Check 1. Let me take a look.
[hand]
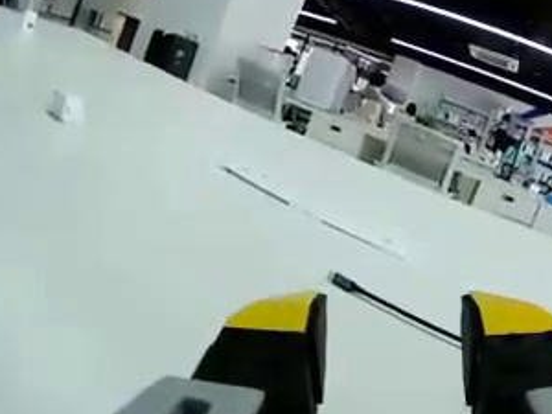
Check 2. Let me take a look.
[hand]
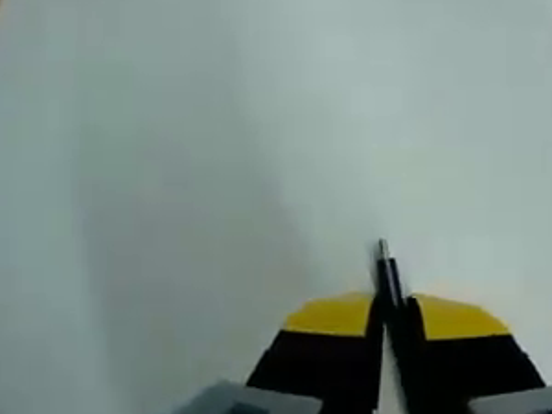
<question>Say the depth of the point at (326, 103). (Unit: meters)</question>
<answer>0.15 m</answer>
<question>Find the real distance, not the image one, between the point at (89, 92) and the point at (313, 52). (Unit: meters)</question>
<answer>0.12 m</answer>
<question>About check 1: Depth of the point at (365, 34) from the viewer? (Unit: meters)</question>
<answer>4.53 m</answer>
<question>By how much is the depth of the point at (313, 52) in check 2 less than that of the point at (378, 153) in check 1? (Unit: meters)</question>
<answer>2.43 m</answer>
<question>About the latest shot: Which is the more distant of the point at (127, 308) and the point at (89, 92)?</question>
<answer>the point at (89, 92)</answer>
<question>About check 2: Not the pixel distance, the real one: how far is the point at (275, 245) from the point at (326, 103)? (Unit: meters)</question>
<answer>0.06 m</answer>
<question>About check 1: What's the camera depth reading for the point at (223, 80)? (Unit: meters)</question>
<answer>3.22 m</answer>
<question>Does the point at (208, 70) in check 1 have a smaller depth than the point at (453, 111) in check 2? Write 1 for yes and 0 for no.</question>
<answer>0</answer>
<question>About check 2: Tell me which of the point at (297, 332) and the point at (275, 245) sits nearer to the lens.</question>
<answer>the point at (297, 332)</answer>
